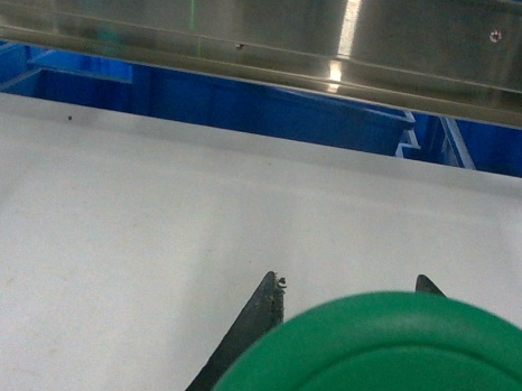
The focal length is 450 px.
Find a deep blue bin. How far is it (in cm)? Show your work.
Pixel: (190, 99)
Opposite edges: (134, 88), (401, 133)
Span in pixels = sqrt((401 - 134)**2 + (133 - 88)**2) = 271 px
Real span ~ 44.4 cm
Depth = focal length * real span / span in pixels = 450 * 44.4 / 271 = 73.7 cm
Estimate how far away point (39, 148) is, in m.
0.409
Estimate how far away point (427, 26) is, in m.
0.353
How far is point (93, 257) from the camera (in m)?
0.326
